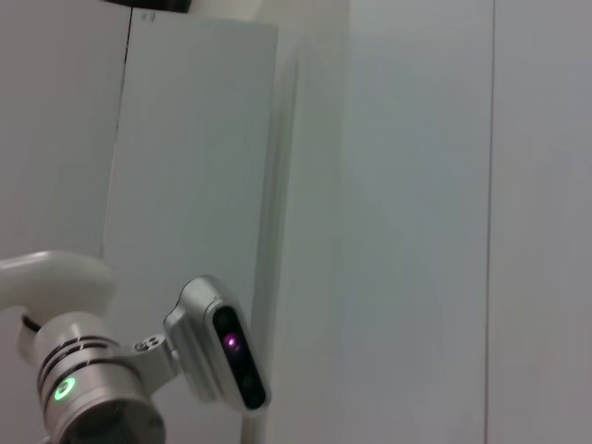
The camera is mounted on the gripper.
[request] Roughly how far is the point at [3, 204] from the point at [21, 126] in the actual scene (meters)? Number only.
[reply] 0.194
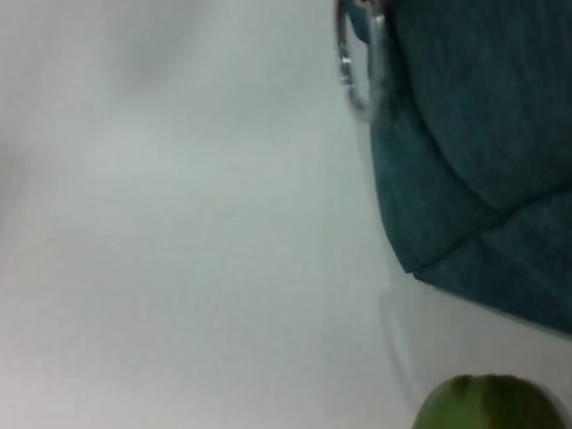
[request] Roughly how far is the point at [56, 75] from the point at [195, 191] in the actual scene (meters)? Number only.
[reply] 0.057
